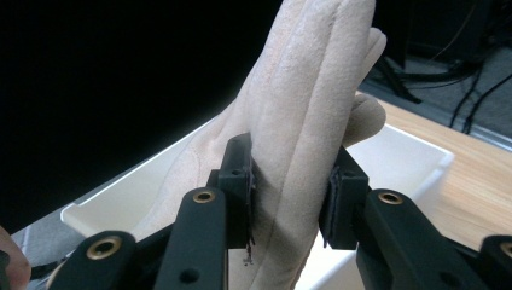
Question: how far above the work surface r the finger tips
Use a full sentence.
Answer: The tool tip's height over the work surface is 23.2 cm.

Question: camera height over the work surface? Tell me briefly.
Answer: The lens's height over the work surface is 31.4 cm.

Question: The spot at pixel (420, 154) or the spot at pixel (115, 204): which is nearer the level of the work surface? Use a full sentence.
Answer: Of the spot at pixel (420, 154) and the spot at pixel (115, 204), the spot at pixel (115, 204) is lower.

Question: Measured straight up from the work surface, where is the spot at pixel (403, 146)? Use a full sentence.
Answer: The spot at pixel (403, 146) is 13.3 cm above the work surface.

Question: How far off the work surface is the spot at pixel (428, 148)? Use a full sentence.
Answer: The spot at pixel (428, 148) is 14.5 cm above the work surface.

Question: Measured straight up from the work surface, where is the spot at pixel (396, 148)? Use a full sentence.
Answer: The spot at pixel (396, 148) is 12.7 cm above the work surface.

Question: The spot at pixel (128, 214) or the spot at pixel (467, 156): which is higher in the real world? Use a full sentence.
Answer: Of the spot at pixel (128, 214) and the spot at pixel (467, 156), the spot at pixel (128, 214) is higher.

